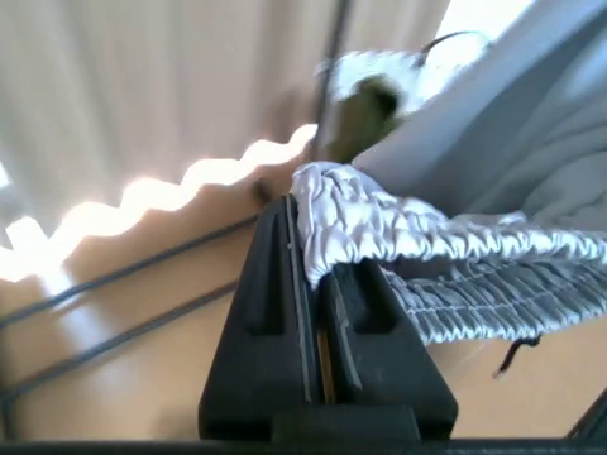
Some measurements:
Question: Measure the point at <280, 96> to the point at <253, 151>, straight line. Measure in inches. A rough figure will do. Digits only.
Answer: 7

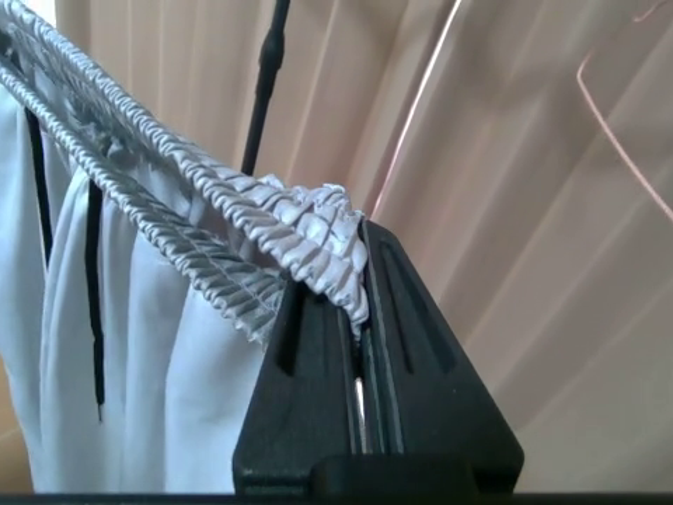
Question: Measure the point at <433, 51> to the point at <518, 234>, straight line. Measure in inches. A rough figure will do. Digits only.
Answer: 13

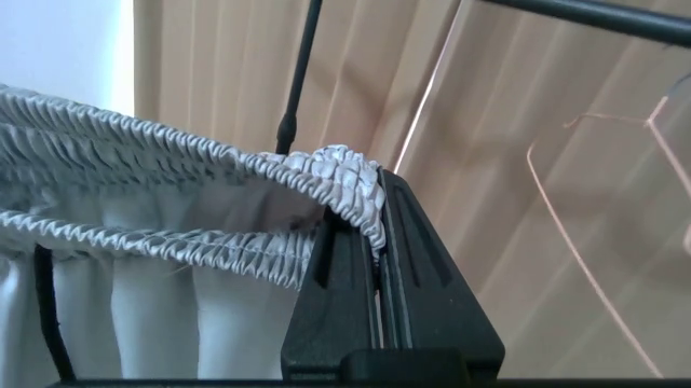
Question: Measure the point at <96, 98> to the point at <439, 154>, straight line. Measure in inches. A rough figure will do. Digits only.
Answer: 57

